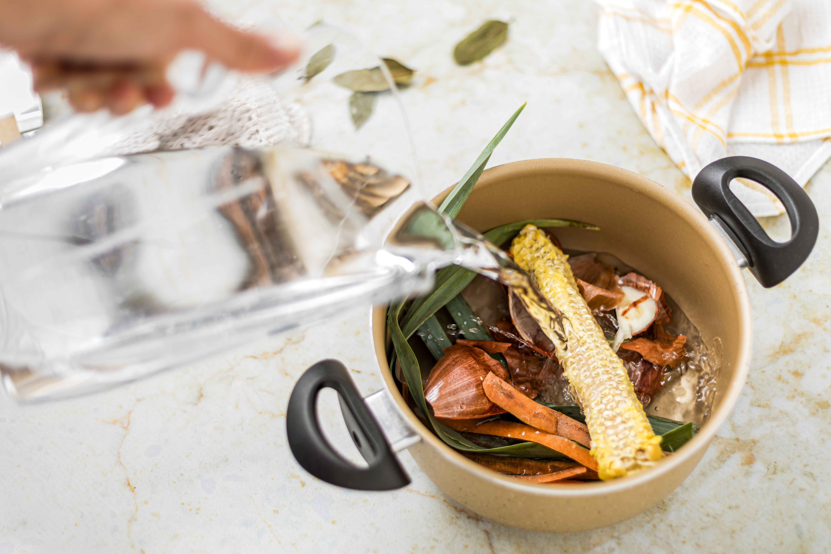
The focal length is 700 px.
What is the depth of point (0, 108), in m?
0.569
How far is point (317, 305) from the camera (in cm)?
34.2
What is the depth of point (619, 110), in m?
0.607
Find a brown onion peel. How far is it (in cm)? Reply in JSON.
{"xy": [462, 384], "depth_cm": 42.9}
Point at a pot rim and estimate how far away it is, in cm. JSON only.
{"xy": [695, 440], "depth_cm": 33.9}
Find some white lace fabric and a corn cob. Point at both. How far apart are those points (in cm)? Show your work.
White lace fabric: pixel (221, 124), depth ≈ 38.3 cm
Corn cob: pixel (591, 365), depth ≈ 41.1 cm
Offset across the image ≈ 25.1 cm
Depth offset = 41.1 - 38.3 = 2.8 cm
Distance = sqrt(offset across the image^2 + depth offset^2) = sqrt(25.1^2 + 2.8^2) = 25.3 cm
